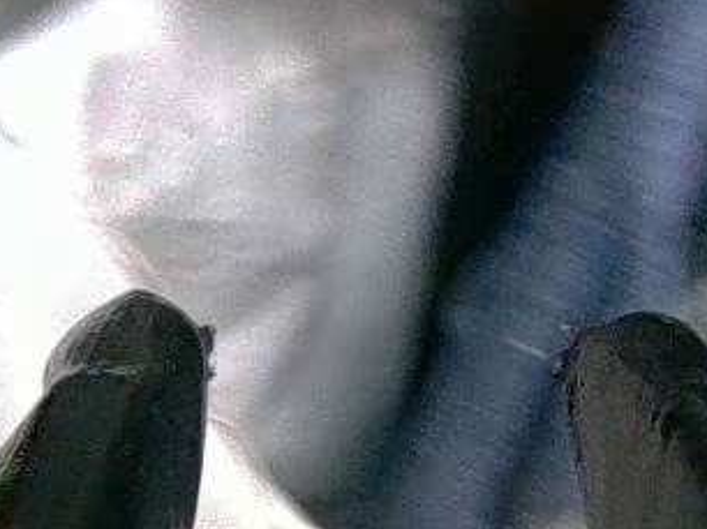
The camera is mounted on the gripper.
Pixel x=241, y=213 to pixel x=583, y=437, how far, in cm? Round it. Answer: Best guess: 17 cm.
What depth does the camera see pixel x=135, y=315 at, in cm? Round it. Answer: 9 cm from the camera.
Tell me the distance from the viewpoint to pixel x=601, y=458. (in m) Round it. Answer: Somewhere near 0.10 m.
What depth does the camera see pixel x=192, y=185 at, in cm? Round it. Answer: Roughly 24 cm.
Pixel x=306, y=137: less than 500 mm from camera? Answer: Yes
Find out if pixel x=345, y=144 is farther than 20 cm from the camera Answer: Yes
